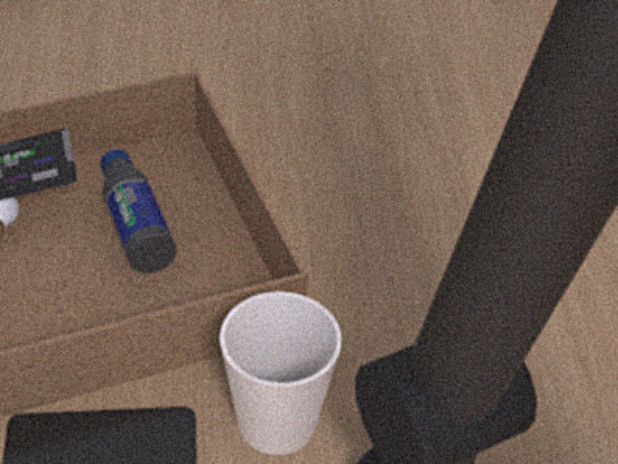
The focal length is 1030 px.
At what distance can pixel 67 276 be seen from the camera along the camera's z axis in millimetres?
934

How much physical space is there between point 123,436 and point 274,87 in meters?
0.484

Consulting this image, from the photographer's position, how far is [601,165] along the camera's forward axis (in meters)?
0.443

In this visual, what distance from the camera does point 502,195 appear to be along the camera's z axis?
1.592ft

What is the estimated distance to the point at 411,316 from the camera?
0.925 metres

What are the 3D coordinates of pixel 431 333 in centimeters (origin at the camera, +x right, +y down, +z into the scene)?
(7.0, 5.8, 59.4)

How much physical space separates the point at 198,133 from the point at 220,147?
83 mm

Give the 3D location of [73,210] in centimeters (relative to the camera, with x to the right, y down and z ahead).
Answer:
(-22.9, -2.1, 99.5)

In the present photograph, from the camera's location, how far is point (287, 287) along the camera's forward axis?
0.852m

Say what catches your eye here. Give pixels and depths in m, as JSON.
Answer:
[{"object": "bottle", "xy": [136, 214], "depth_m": 0.932}, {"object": "phone", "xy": [100, 452], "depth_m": 0.798}]

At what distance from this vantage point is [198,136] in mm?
1083

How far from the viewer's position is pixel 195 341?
855mm

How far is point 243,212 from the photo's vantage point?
0.987 metres
